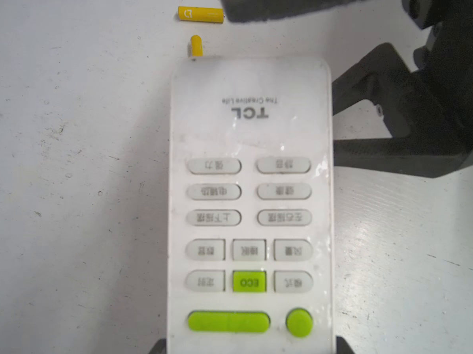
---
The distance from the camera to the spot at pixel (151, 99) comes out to 0.243 meters.
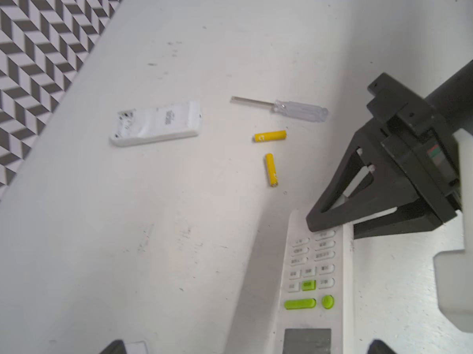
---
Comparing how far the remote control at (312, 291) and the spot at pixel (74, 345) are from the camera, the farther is the spot at pixel (74, 345).
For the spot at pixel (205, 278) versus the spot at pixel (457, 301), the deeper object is the spot at pixel (205, 278).
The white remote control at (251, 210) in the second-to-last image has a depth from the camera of 0.089 meters.
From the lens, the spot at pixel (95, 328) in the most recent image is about 0.308 meters away.
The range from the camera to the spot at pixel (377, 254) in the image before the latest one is 0.199 meters.
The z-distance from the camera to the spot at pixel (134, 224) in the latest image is 0.360 meters.
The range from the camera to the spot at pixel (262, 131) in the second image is 0.382 meters.
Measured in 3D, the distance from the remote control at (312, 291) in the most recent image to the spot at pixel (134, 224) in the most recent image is 0.263 meters.
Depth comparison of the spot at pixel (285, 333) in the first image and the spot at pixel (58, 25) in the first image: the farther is the spot at pixel (58, 25) in the first image.
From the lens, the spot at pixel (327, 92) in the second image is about 0.387 meters away.
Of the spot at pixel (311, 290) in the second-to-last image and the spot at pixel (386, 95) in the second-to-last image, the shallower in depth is the spot at pixel (311, 290) in the second-to-last image.
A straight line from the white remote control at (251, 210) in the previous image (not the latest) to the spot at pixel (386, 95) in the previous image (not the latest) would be 0.095 meters long.
